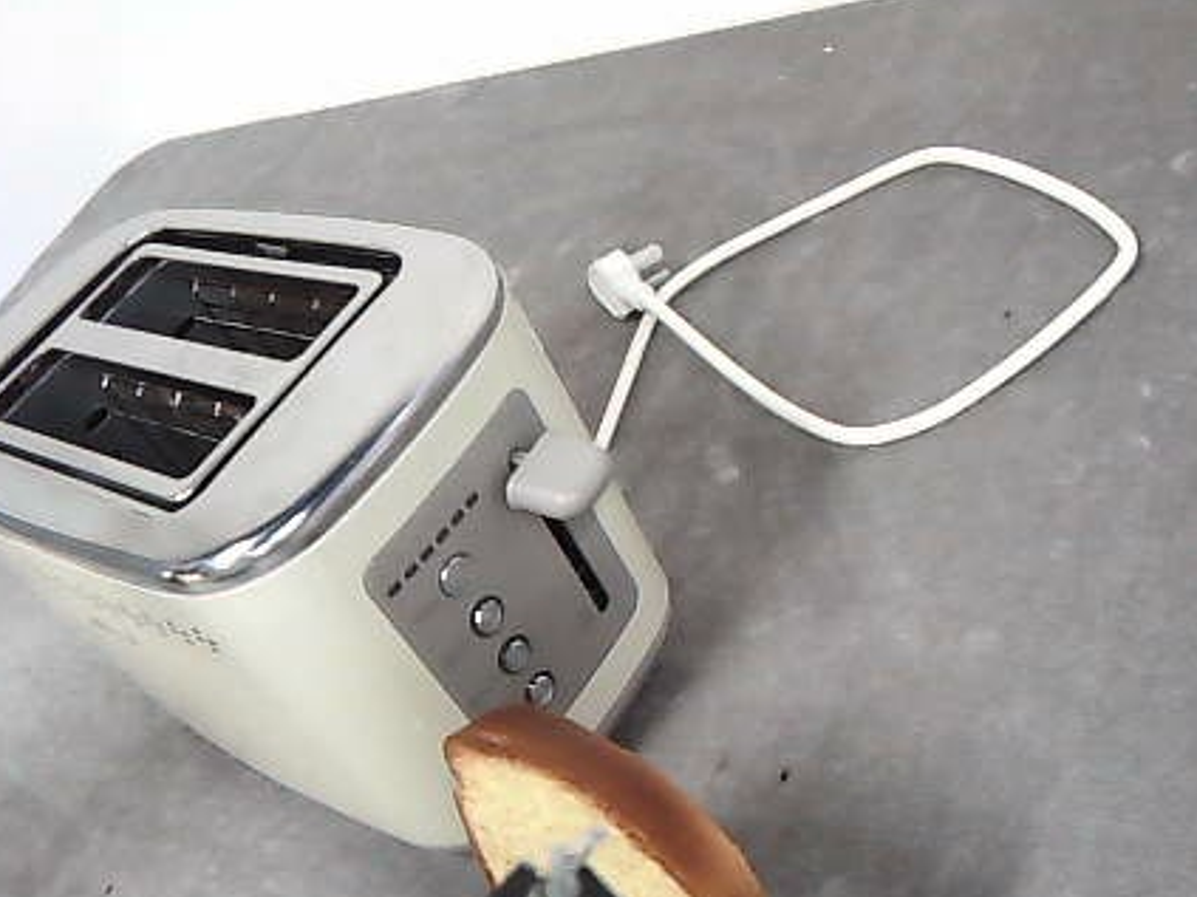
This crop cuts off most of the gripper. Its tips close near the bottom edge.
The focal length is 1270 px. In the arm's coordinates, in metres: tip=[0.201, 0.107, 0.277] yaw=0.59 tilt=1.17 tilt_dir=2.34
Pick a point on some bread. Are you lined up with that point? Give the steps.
Bread: pixel (541, 779)
Going straight down, the gripper lands: below the picture
Offset right in the picture ≈ -0.062 m
Offset up in the picture ≈ 0.122 m
Picture right, in the arm's axes = (cos(yaw), sin(yaw)) = (cos(0.59), sin(0.59)) = (0.831, 0.556)
Picture up, in the arm's axes = (-sin(yaw), cos(yaw)) = (-0.556, 0.831)
Move = offset right × picture right + offset up × picture up = -0.062 × (0.831, 0.556) + 0.122 × (-0.556, 0.831) = (-0.119, 0.067) m
Goal = tip + move = (0.201, 0.107) + (-0.119, 0.067) = (0.082, 0.174) m
Distance to move = √((-0.119)² + 0.067²) = 0.137 m
Lined up (within 0.02 m)? 0.137 ≥ 0.02, so no
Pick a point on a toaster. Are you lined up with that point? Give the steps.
Toaster: pixel (241, 431)
Going straight down, the gripper lands: below the picture
Offset right in the picture ≈ -0.138 m
Offset up in the picture ≈ 0.234 m
Picture right, in the arm's axes = (cos(yaw), sin(yaw)) = (cos(0.59), sin(0.59)) = (0.831, 0.556)
Picture up, in the arm's axes = (-sin(yaw), cos(yaw)) = (-0.556, 0.831)
Move = offset right × picture right + offset up × picture up = -0.138 × (0.831, 0.556) + 0.234 × (-0.556, 0.831) = (-0.245, 0.118) m
Goal = tip + move = (0.201, 0.107) + (-0.245, 0.118) = (-0.044, 0.225) m
Distance to move = √((-0.245)² + 0.118²) = 0.272 m
Lined up (within 0.02 m)? 0.272 ≥ 0.02, so no
